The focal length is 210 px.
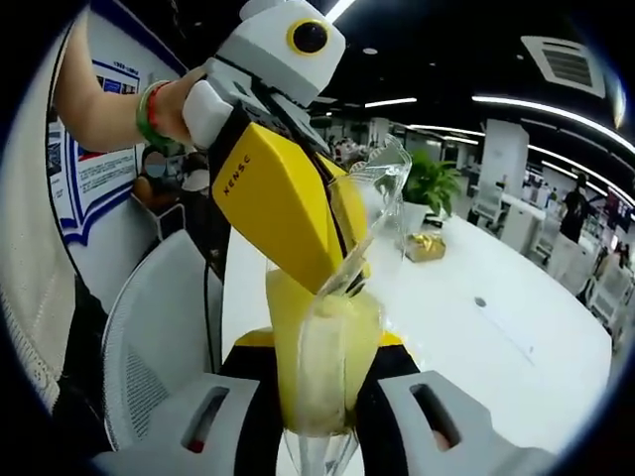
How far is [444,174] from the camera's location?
651 mm

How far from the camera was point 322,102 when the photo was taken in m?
4.85

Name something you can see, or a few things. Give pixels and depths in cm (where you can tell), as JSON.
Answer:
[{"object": "pale yellow silicone block", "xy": [327, 357], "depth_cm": 6.1}, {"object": "clear plastic bag", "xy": [369, 213]}]

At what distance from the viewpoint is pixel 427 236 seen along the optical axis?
596 millimetres

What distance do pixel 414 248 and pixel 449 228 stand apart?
454 millimetres

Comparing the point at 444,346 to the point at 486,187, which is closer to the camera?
the point at 444,346

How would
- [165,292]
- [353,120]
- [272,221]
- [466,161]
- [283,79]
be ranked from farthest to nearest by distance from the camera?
[353,120]
[466,161]
[165,292]
[283,79]
[272,221]

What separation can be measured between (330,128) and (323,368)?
5.85 metres

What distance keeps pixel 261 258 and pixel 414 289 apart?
1.382 feet

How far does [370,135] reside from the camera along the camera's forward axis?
4996mm

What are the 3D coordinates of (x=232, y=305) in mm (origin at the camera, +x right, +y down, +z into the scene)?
(-183, 150, 402)

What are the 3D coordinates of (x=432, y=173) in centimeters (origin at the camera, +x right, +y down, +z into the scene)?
(40.0, -22.1, 64.2)

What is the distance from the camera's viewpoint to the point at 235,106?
0.06 m

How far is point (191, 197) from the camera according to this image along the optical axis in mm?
1073

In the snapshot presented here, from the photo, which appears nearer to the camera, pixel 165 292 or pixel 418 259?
pixel 165 292

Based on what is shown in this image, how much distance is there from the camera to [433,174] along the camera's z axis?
0.64 metres

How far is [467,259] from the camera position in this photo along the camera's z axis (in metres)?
0.62

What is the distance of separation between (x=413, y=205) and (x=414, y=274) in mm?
282
